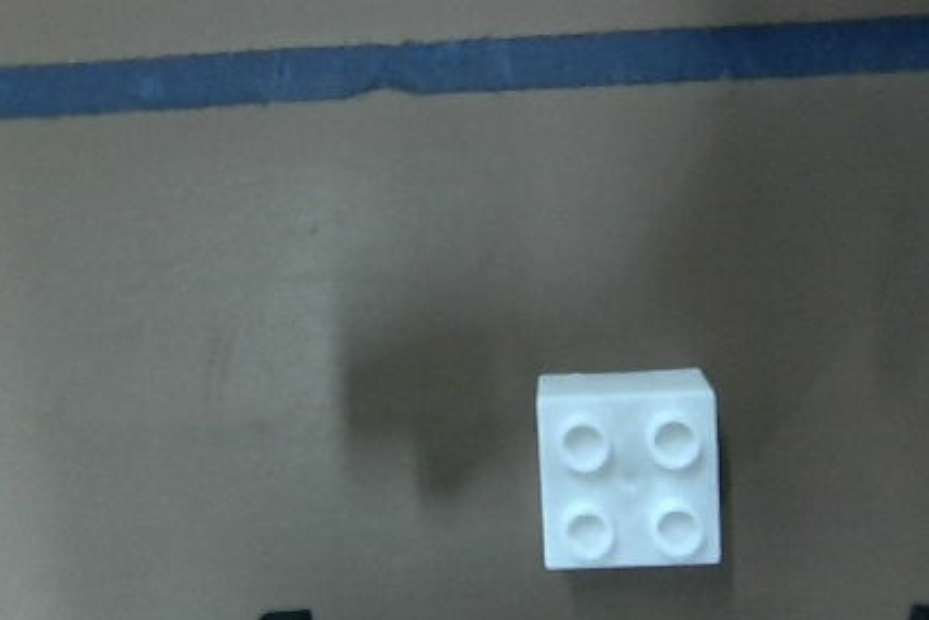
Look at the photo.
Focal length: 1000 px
- Edge to edge, how wide is the block in centimeters?
- 3.2 cm.
